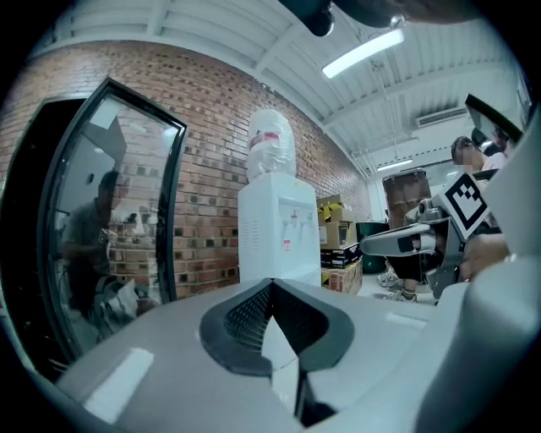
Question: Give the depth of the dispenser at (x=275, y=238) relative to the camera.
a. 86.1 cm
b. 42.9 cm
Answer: b

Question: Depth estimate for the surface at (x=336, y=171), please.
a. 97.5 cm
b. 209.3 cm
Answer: b

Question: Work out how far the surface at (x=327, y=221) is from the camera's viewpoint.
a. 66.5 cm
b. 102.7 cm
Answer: b

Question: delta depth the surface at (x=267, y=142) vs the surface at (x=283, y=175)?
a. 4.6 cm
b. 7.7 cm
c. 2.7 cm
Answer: b

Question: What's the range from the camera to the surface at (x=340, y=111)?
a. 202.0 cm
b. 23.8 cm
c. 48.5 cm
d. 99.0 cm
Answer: a

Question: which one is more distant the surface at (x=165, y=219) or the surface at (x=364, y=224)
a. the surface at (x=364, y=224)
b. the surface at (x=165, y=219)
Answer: a

